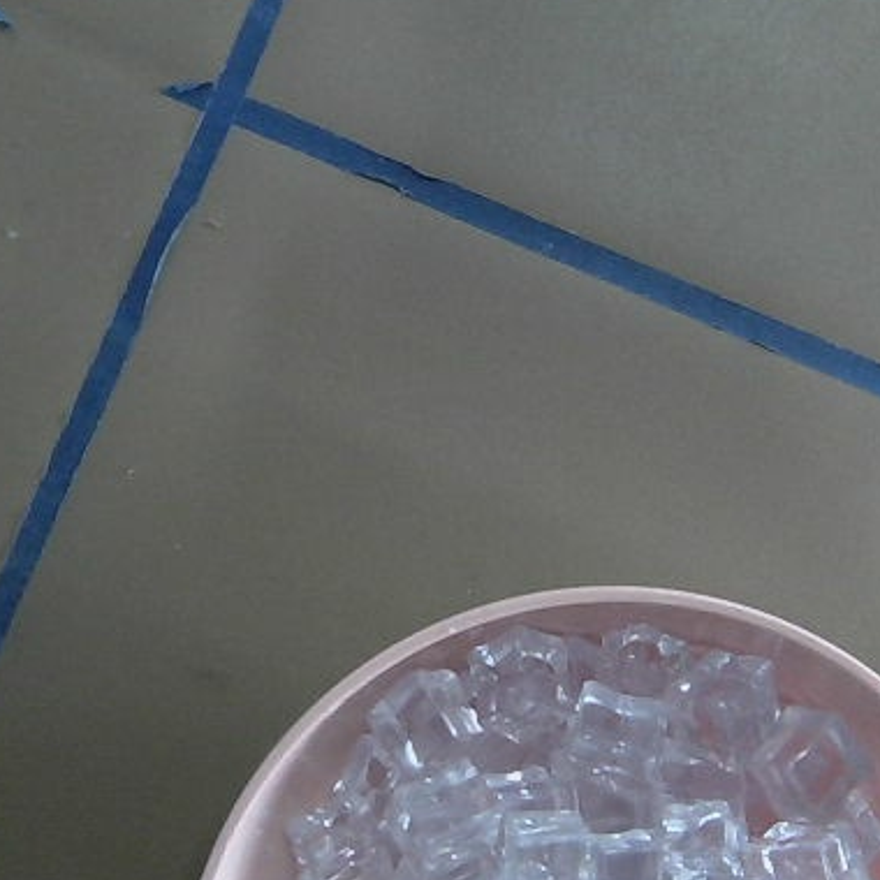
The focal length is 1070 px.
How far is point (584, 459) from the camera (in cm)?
35.0
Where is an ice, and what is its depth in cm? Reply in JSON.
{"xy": [807, 767], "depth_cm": 29.1}
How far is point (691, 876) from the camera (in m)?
0.290
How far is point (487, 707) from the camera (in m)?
0.296
